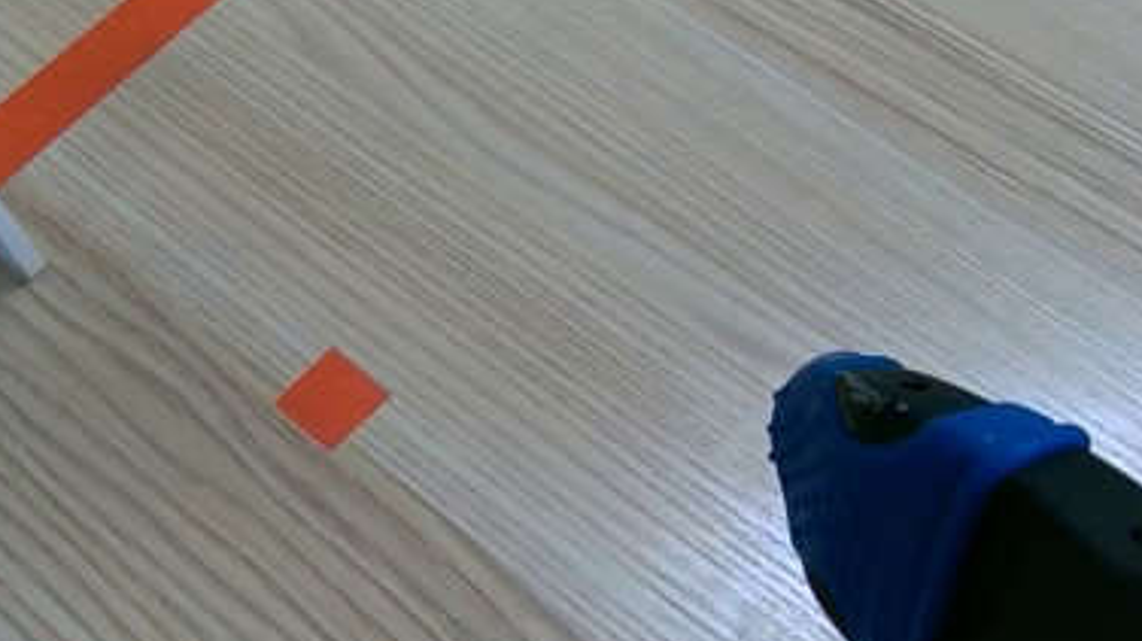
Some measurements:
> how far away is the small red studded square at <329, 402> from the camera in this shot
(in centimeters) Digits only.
28.7
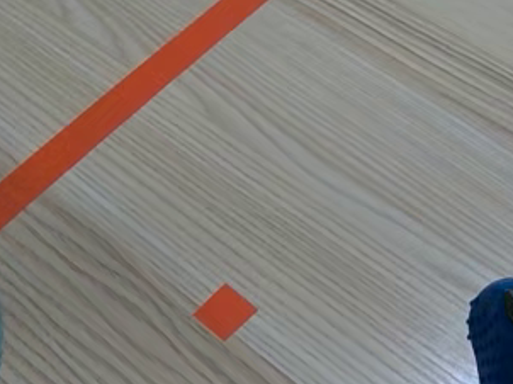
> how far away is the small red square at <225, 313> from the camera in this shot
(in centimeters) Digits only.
28.7
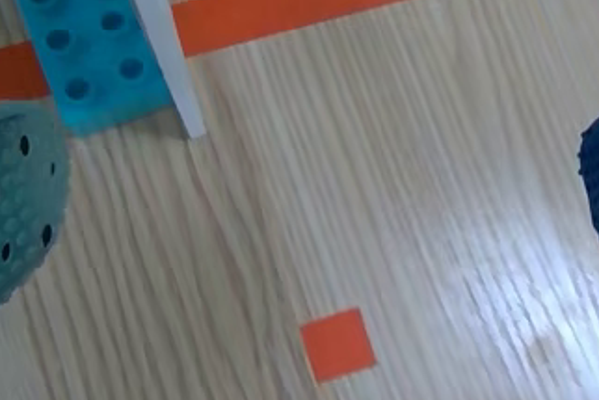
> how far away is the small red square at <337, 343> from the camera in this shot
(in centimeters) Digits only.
23.6
